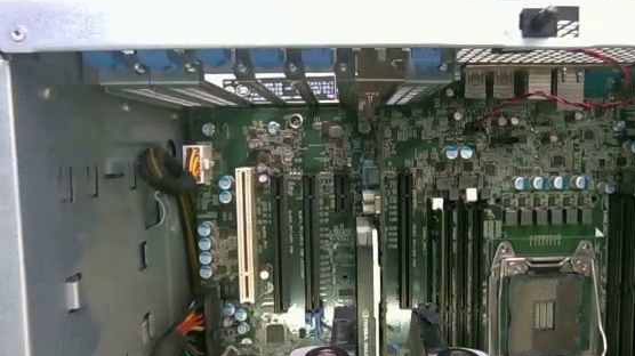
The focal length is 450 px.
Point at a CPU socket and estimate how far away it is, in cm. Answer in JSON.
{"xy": [546, 314], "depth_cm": 30.4}
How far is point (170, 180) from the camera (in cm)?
23.0
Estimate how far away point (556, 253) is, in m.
0.302
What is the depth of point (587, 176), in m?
0.300
